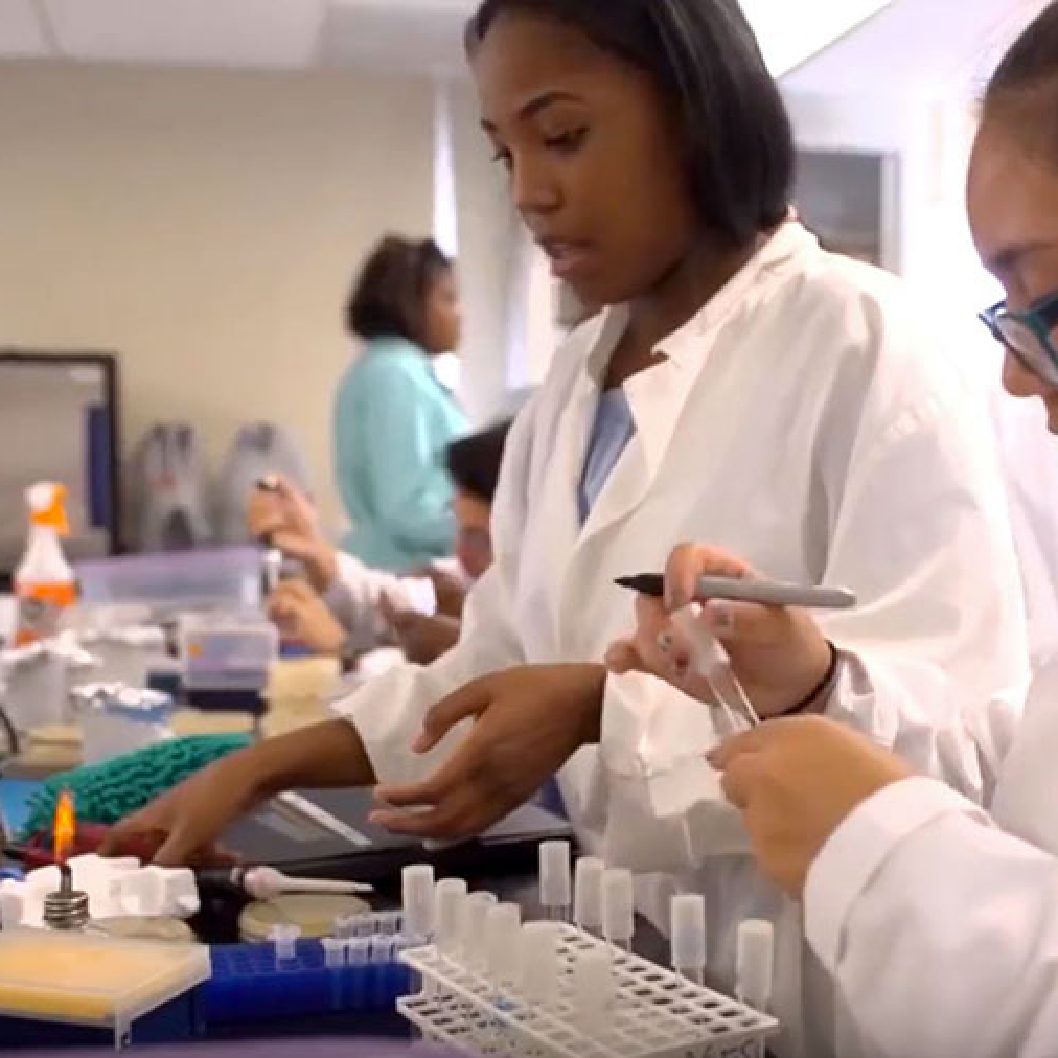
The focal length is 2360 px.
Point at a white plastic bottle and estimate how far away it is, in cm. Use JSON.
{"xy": [44, 567], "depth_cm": 294.5}
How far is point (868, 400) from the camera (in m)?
1.40
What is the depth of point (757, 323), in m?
1.49
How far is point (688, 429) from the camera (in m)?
1.49
